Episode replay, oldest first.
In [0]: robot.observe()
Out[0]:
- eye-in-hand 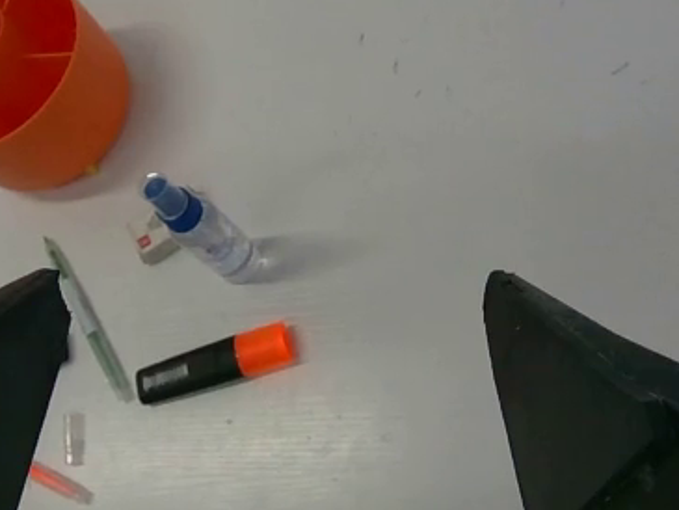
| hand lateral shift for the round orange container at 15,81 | Left 7.6 inches. |
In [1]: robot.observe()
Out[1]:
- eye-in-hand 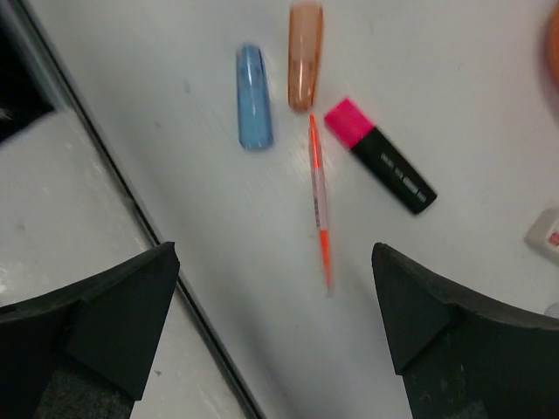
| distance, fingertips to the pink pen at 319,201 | 5.1 inches. |
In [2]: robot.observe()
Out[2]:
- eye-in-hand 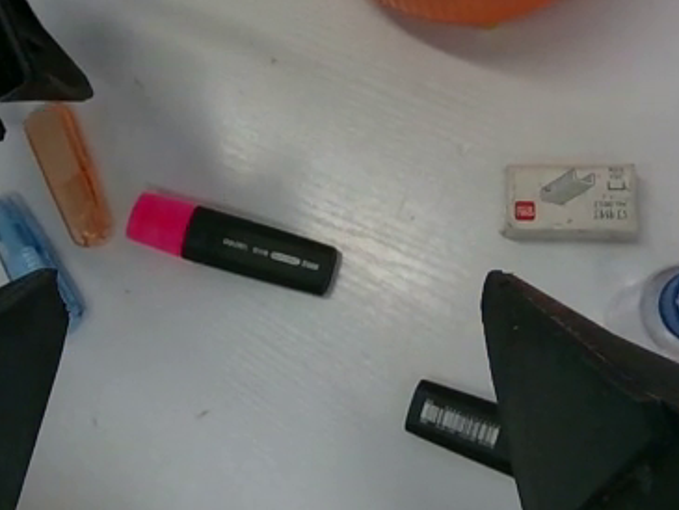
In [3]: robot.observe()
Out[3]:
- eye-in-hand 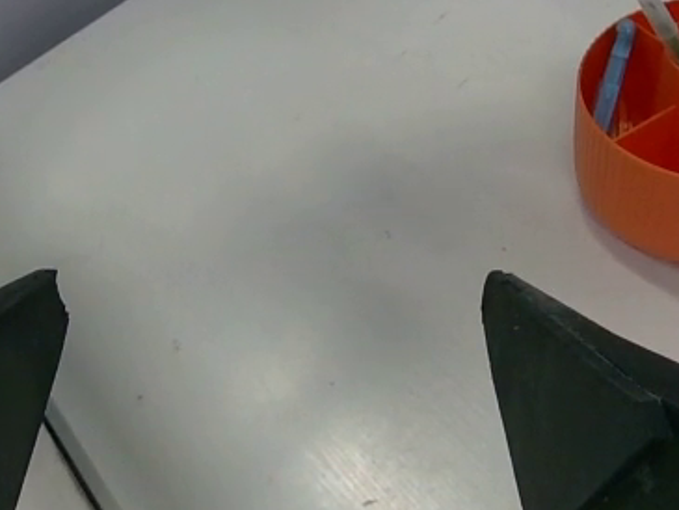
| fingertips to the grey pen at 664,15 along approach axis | 8.7 inches. |
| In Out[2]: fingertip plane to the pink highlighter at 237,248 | 4.8 inches. |
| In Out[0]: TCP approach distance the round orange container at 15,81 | 11.8 inches. |
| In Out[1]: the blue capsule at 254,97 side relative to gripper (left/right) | Left. |
